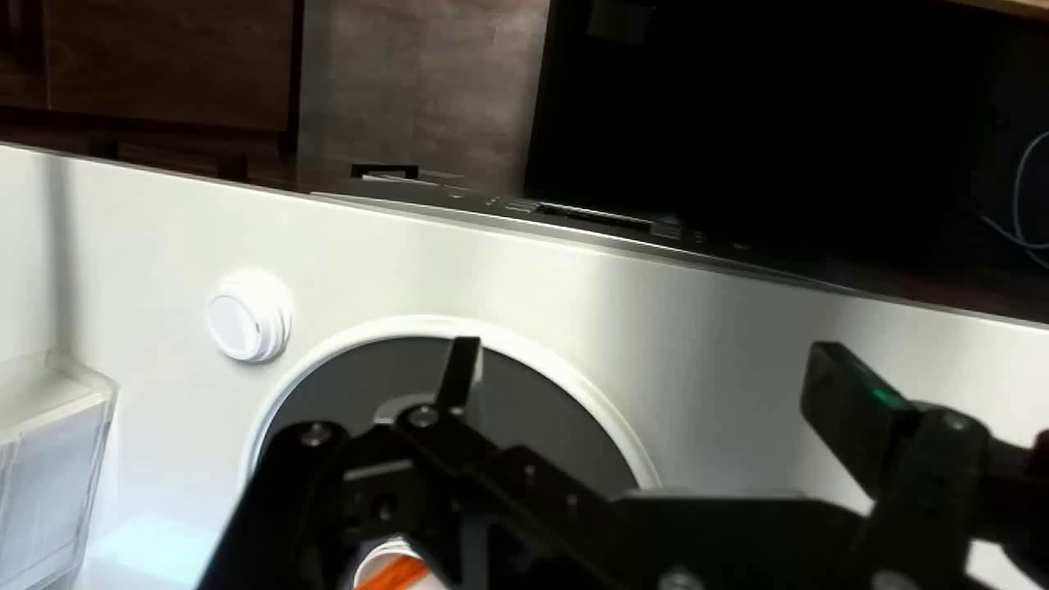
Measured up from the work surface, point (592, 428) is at 1.8 centimeters.
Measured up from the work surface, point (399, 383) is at 1.8 centimeters.
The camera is 53.0 centimeters above the work surface.
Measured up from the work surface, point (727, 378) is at 0.0 centimeters.
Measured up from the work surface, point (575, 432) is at 1.7 centimeters.
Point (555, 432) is 1.7 centimeters above the work surface.
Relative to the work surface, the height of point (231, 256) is 0.0 centimeters.
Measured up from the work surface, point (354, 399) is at 1.8 centimeters.
